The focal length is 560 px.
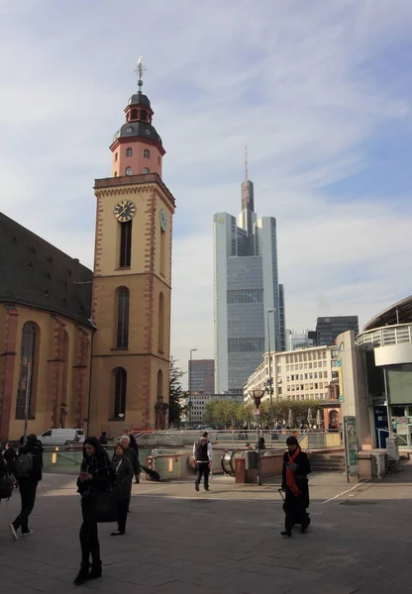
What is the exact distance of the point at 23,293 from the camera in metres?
39.5

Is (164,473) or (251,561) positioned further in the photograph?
(164,473)

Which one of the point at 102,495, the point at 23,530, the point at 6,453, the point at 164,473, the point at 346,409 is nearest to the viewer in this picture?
the point at 102,495

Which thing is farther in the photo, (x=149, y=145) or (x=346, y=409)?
(x=149, y=145)

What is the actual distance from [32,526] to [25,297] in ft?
99.9

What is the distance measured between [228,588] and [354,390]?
76.3 feet

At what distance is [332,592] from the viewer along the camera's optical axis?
6086 mm

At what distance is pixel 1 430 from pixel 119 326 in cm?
1414

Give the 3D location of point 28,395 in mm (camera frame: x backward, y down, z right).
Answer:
(-37406, 6559, -11832)

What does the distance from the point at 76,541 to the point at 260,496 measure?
6762mm

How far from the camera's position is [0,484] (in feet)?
28.8

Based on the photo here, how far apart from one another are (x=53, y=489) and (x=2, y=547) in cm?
916

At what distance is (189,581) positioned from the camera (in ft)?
21.8

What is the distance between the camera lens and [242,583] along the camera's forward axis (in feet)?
21.4

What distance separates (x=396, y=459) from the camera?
20.5m

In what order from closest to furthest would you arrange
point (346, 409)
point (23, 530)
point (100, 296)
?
1. point (23, 530)
2. point (346, 409)
3. point (100, 296)

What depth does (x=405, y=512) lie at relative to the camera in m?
11.6

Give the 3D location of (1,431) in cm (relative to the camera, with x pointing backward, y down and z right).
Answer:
(-3475, 830, -1265)

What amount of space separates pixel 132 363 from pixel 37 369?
7.91m

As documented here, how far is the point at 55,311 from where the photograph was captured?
4106 centimetres

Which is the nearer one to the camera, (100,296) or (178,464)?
(178,464)

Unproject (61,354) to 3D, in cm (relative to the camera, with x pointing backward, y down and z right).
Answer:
(-4003, 413, -1026)

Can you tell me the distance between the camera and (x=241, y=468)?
17.7m
